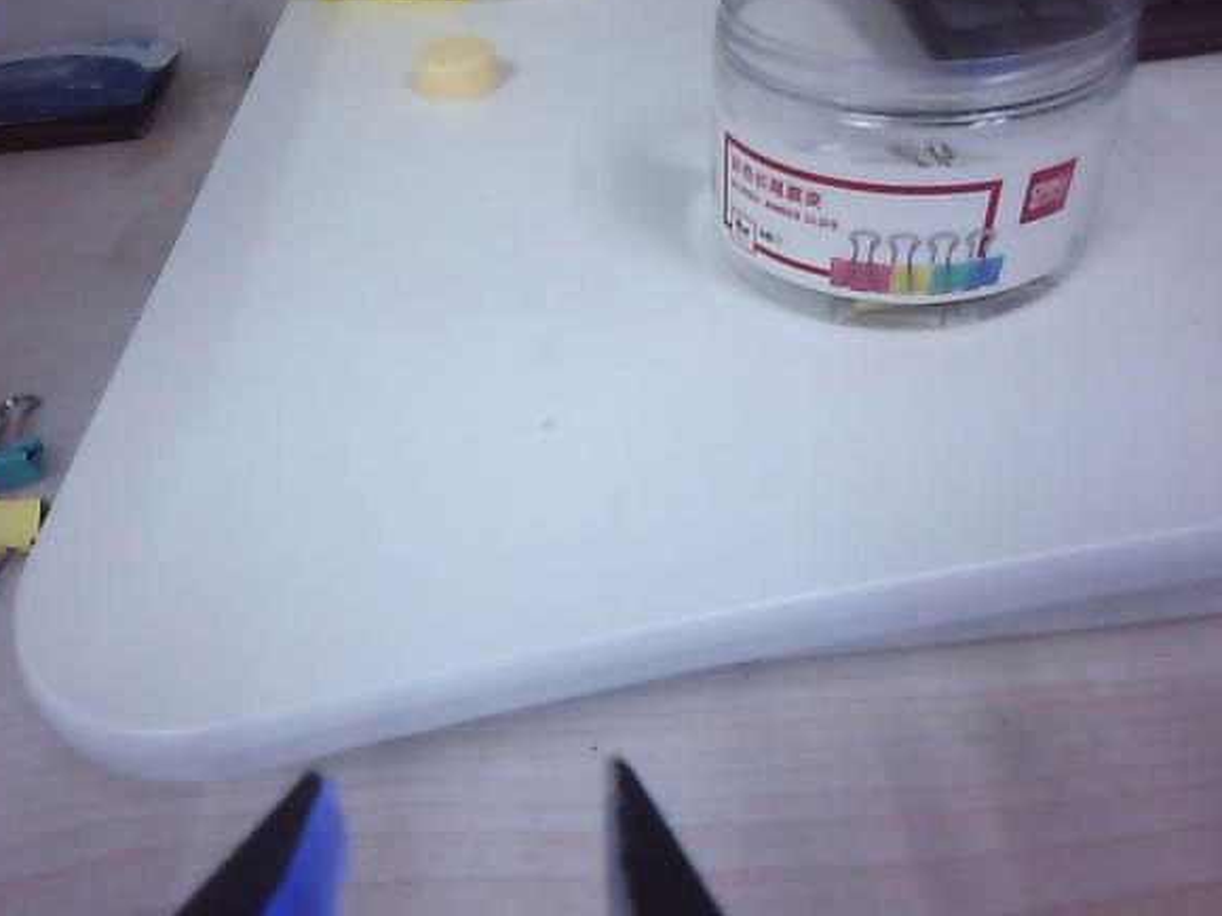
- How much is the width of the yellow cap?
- 4 cm
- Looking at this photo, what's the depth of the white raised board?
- 23 cm
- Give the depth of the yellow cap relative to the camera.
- 37 cm
